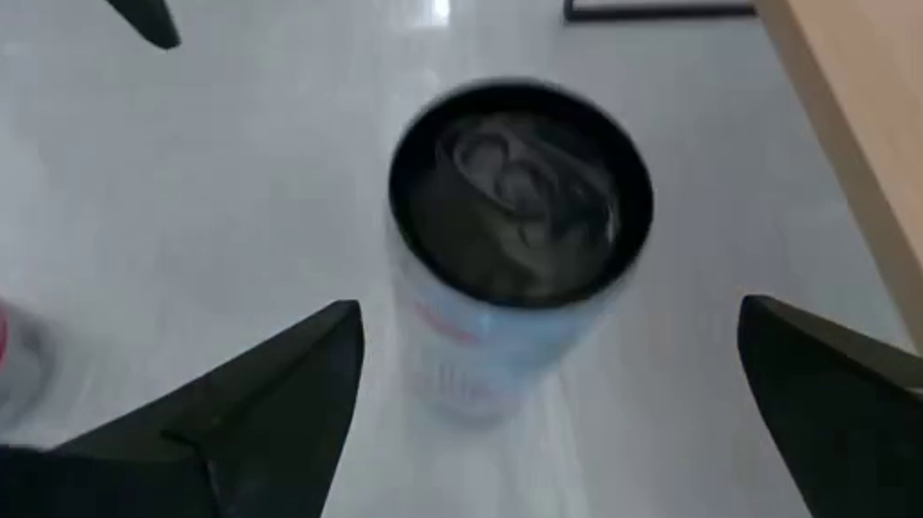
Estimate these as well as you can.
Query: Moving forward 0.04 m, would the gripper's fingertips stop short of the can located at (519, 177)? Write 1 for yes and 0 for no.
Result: 0
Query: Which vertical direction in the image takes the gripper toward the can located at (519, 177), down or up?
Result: up
